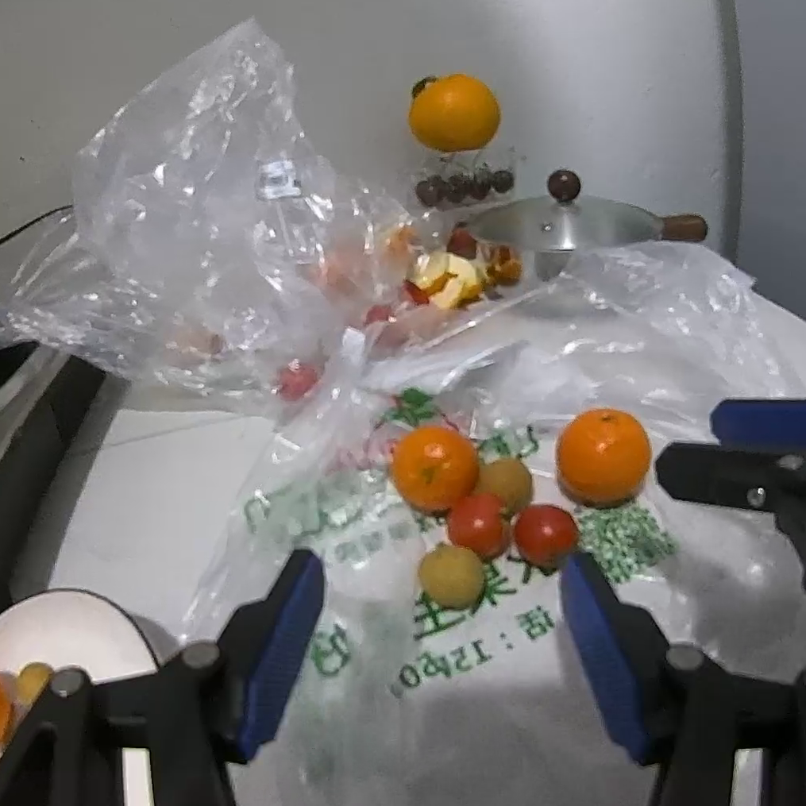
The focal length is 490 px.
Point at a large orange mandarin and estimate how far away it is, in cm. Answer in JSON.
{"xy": [601, 451], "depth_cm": 20.4}
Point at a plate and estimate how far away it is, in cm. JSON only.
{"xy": [59, 626], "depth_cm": 17.2}
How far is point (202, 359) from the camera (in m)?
0.32
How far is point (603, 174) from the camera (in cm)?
62.7
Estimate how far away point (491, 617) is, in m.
0.19
